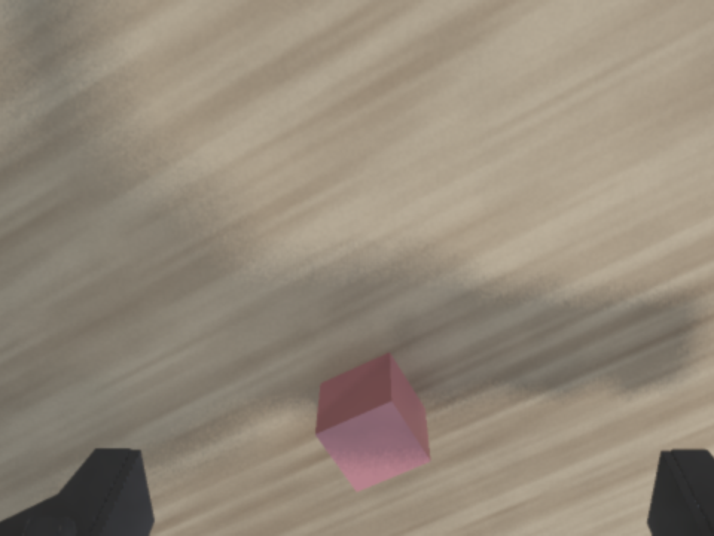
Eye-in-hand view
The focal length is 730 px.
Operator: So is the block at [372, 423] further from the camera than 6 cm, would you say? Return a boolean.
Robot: True
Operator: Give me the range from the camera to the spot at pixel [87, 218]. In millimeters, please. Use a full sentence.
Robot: The camera is separated from the spot at pixel [87, 218] by 148 mm.
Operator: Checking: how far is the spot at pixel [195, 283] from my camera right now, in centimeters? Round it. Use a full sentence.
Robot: Relative to the camera, the spot at pixel [195, 283] sits at a depth of 15 cm.
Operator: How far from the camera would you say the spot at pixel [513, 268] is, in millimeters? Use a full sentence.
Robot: The estimated depth of the spot at pixel [513, 268] from the camera is 151 mm.
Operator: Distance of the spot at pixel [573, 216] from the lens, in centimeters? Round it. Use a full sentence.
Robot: The range from the camera to the spot at pixel [573, 216] is 15 cm.
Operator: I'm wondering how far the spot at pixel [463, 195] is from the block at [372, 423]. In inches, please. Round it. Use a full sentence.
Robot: Measured in 3D, the distance from the block at [372, 423] to the spot at pixel [463, 195] is 2 in.
